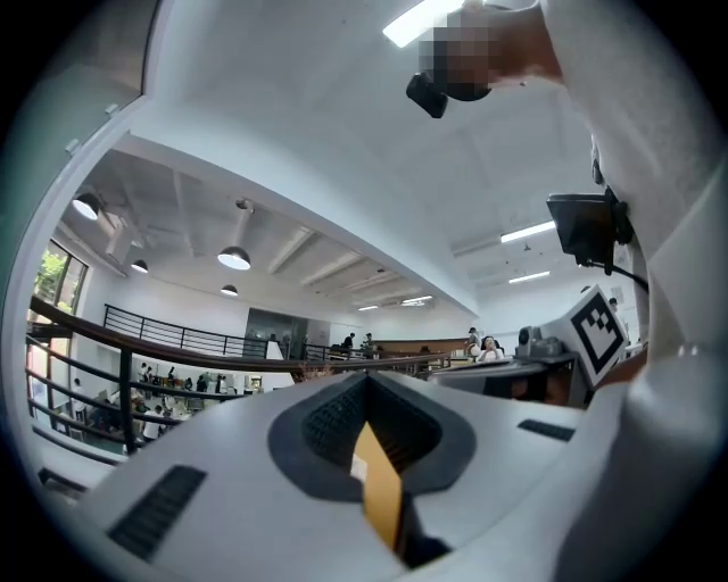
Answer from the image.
- Distance to the spot at x=444, y=279 exceeds distance to the spot at x=358, y=171 by how much?
- Approx. 1.19 m.
- Estimate depth: the spot at x=511, y=189.
- Approx. 2.21 m.
- ok so the spot at x=429, y=243 and the spot at x=482, y=288, which one is further away from the camera in this shot
- The spot at x=482, y=288.
- Please tell me the depth of the spot at x=364, y=197 as seen from the camera.
- Approx. 1.81 m.
- Could you estimate how far the spot at x=341, y=252 is from the camera?
- Approx. 4.56 m.
- For the log: distance between the spot at x=429, y=243 and the spot at x=358, y=171?
- Approx. 1.74 m.
- How far is the spot at x=511, y=189 to the spot at x=444, y=279?
- Approx. 2.09 m.
- How much is the distance from the spot at x=341, y=252 to the spot at x=364, y=197?
- Approx. 2.82 m.
